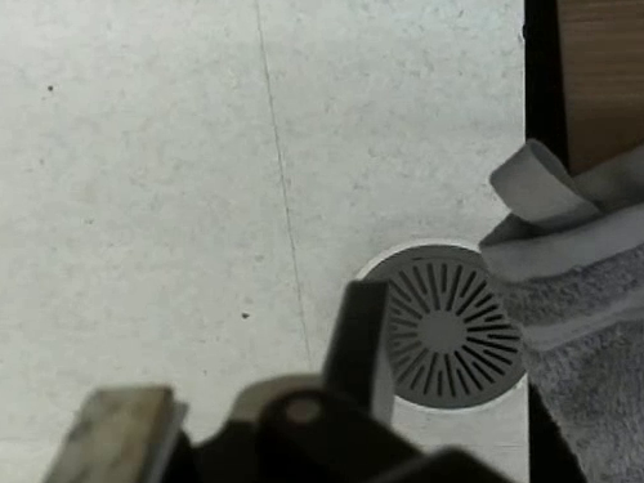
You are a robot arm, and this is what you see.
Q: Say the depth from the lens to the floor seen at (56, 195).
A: about 48.5 inches
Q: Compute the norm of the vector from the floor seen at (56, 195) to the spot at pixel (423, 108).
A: about 18.6 inches
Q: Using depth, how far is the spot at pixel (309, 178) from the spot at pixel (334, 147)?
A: about 2.0 inches
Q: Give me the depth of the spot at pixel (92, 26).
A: about 44.2 inches
